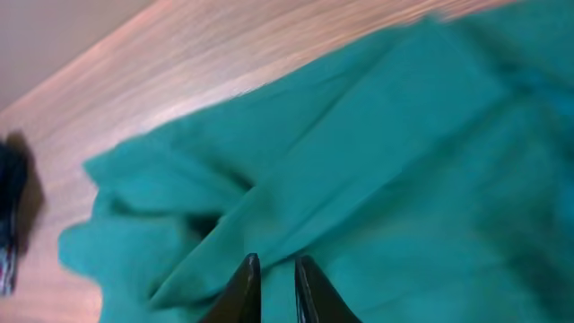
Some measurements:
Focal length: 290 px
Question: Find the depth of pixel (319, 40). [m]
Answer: Around 0.235m.

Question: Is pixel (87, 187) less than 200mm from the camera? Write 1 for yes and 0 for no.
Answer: 0

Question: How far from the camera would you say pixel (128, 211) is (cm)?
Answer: Roughly 33.6cm.

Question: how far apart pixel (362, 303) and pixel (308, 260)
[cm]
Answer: I'd say 14.0cm.

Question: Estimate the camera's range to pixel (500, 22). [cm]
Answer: The depth is 17.0cm.

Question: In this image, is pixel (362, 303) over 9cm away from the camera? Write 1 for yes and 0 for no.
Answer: 1

